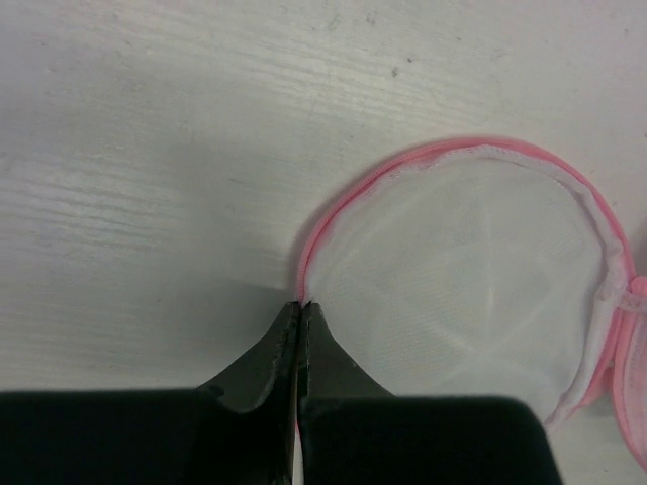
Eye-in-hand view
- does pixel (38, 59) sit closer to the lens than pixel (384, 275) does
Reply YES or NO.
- YES
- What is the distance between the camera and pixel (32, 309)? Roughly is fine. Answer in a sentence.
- It's about 5 in away.
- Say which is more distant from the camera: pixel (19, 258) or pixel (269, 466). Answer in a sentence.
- That would be pixel (19, 258).
